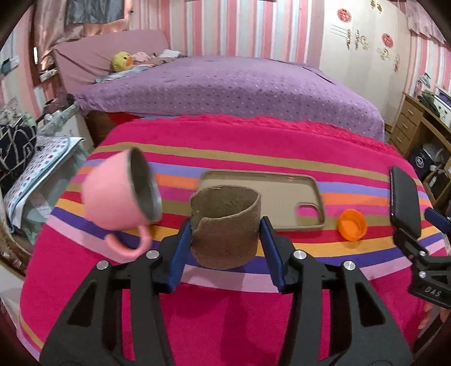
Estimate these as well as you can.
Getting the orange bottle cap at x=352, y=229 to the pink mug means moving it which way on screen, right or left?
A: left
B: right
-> A
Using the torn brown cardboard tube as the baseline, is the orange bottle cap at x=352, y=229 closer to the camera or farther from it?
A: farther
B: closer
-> A
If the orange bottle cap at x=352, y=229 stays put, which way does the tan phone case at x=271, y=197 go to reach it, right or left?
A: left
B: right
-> B
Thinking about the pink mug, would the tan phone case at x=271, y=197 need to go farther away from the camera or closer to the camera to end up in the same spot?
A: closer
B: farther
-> A
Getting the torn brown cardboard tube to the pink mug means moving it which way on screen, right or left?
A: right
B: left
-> B
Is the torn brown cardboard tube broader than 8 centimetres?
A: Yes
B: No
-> B
